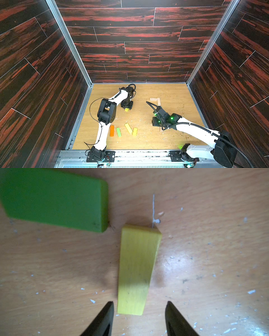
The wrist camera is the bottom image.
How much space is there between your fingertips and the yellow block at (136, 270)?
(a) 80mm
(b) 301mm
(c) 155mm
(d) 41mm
d
